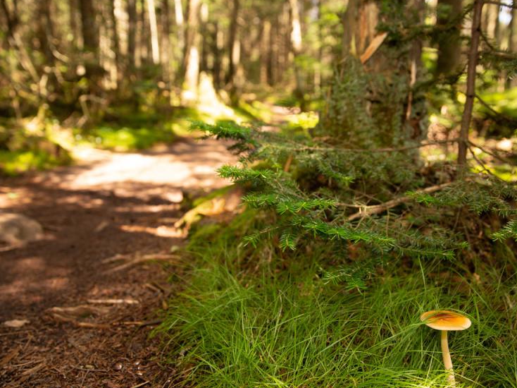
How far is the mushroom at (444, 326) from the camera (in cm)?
182.9
